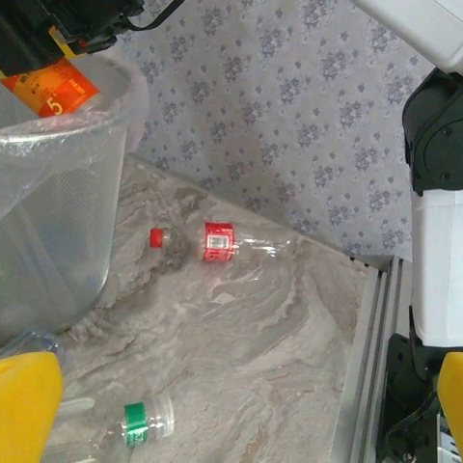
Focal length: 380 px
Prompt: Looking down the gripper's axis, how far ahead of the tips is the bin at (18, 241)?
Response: 9.0 inches

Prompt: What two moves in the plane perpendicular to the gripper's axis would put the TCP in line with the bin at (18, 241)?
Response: Left: 8.1 inches; down: 3.2 inches

